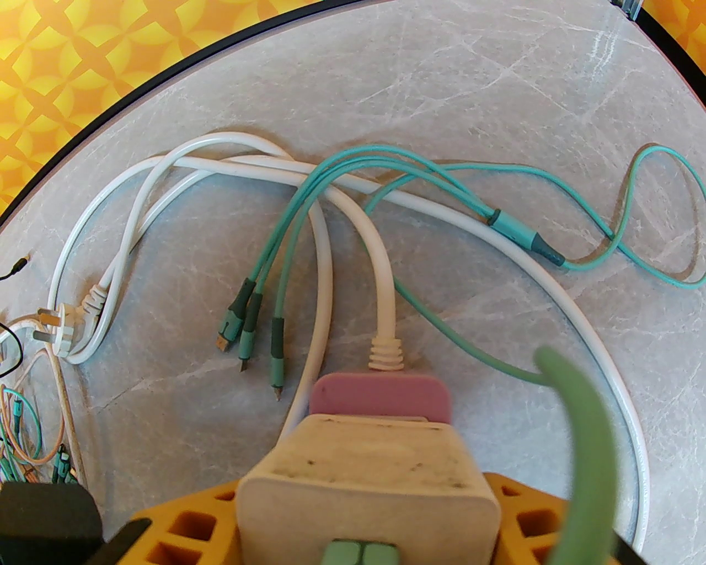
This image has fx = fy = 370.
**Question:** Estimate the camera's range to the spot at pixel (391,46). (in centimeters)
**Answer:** 19.9 cm, roughly.

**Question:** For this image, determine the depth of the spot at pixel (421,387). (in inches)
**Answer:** I'd estimate 4.6 in.

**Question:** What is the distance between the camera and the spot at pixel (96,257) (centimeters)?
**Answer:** The spot at pixel (96,257) sits about 21.0 cm away.

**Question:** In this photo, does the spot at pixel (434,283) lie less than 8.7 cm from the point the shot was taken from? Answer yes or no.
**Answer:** No.

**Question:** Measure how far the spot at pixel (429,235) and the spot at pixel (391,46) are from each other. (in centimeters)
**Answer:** I get 14.2 cm.

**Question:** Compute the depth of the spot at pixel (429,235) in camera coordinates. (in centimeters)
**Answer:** Close to 17.1 cm.

